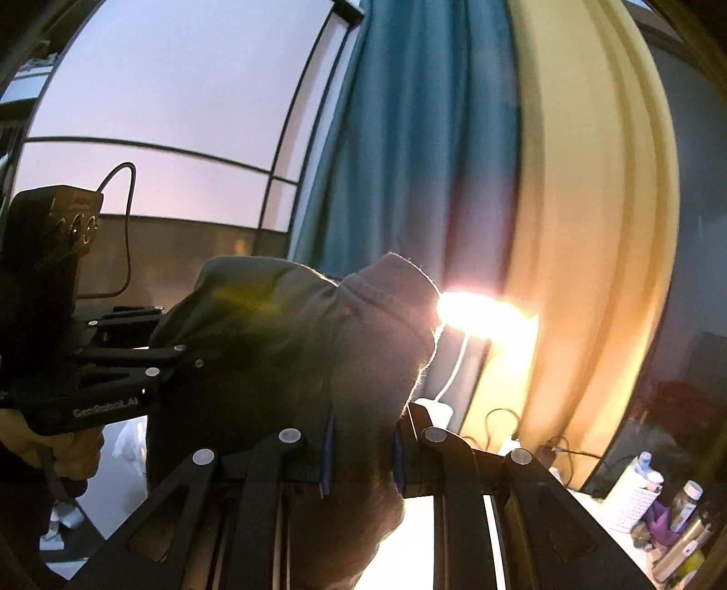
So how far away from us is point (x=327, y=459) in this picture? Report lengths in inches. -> 2.7 inches
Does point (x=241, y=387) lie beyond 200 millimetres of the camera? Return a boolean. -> False
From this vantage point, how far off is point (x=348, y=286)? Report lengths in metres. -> 0.115 metres
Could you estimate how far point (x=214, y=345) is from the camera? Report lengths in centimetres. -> 12.5 centimetres
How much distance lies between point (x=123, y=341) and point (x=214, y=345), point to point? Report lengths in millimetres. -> 87 millimetres
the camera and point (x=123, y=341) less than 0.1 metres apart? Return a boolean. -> False
